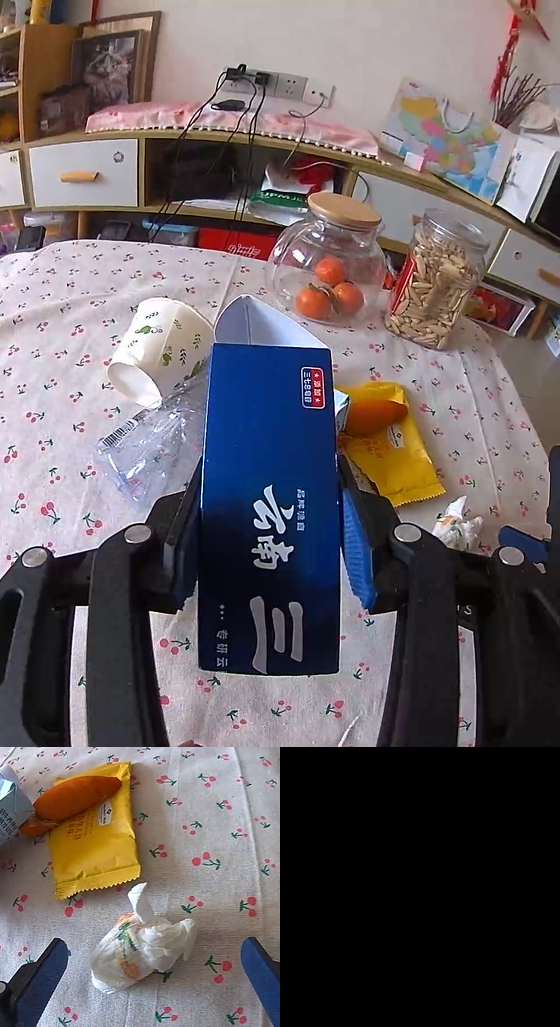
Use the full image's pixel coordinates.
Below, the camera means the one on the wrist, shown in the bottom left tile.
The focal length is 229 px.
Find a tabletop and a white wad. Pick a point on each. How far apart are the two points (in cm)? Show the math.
Tabletop: pixel (248, 804), depth ≈ 17.0 cm
White wad: pixel (145, 949), depth ≈ 10.7 cm
Gap in the image plane ≈ 12.5 cm
Depth gap = 17.0 - 10.7 = 6.3 cm
Total distance = sqrt(gap in the image plane^2 + depth gap^2) = sqrt(12.5^2 + 6.3^2) = 14.0 cm
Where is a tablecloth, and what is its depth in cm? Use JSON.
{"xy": [230, 793], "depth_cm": 17.7}
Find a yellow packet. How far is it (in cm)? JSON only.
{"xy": [93, 838], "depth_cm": 16.1}
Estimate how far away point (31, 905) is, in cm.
14.7
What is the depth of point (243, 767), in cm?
19.1
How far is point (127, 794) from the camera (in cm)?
16.7
